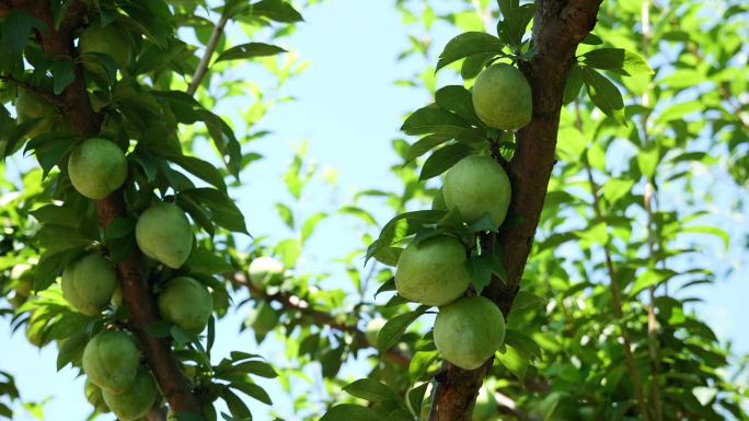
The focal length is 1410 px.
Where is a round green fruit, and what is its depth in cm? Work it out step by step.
Location: (469, 331)
Edge pixels: (445, 359), (493, 303)
Apparent size = √((493 - 445)² + (359 - 303)²) = 74 px
Real size ≈ 5.0 cm
Depth = focal length · real size / apparent size = 1410 · 5.0 / 74 = 95.3 cm
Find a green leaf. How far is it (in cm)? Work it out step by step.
Location: (403, 227)
Edge pixels: (367, 248), (442, 210)
Apparent size = √((442 - 367)² + (248 - 210)²) = 84 px
Real size ≈ 6.0 cm
Depth = focal length · real size / apparent size = 1410 · 6.0 / 84 = 100.7 cm
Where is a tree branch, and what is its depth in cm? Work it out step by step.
Location: (314, 316)
Edge pixels: (231, 275), (408, 362)
Apparent size = √((408 - 231)² + (362 - 275)²) = 197 px
Real size ≈ 23.5 cm
Depth = focal length · real size / apparent size = 1410 · 23.5 / 197 = 168.2 cm
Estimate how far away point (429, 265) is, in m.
0.942
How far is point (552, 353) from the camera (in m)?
1.608
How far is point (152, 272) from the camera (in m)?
1.221
